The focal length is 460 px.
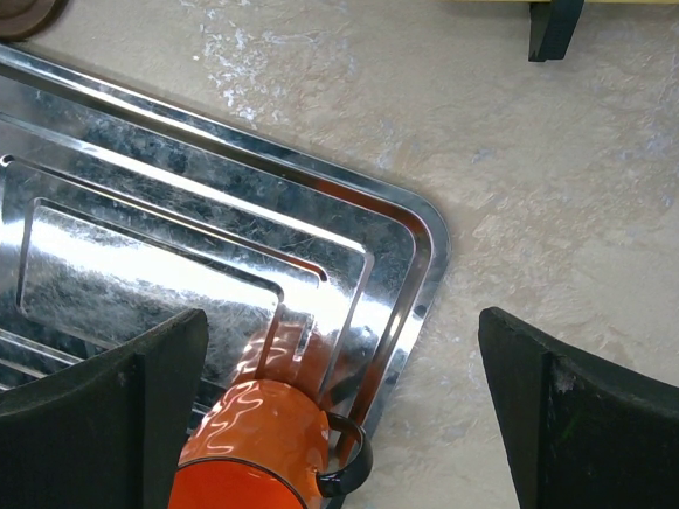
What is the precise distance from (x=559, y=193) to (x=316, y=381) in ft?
0.627

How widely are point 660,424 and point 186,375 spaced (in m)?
0.112

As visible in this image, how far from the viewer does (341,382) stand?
305 mm

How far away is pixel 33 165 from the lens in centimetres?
29.2

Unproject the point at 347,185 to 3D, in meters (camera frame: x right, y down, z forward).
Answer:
(0.005, -0.040, 0.264)

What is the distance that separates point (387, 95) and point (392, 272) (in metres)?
0.103

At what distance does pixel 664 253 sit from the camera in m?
0.260

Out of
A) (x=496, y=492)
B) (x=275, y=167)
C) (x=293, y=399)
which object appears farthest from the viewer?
(x=496, y=492)

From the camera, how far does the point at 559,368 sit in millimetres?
93

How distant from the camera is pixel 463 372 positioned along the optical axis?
11.56 inches

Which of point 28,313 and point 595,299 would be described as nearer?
point 595,299

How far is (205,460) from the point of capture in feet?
0.745

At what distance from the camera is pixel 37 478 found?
0.222 feet

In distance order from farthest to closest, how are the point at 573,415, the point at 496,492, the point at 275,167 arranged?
1. the point at 496,492
2. the point at 275,167
3. the point at 573,415

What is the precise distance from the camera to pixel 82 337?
0.320 metres

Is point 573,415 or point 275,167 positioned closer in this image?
point 573,415

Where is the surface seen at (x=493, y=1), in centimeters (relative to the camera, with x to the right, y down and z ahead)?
(8.0, -13.2, 24.0)

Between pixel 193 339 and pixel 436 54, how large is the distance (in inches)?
7.86

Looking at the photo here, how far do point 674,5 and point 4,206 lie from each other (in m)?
0.407

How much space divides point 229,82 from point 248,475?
215 millimetres

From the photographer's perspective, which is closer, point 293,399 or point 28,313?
point 293,399

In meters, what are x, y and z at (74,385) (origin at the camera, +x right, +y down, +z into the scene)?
(-0.050, 0.025, 0.085)

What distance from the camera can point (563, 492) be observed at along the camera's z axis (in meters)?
0.090
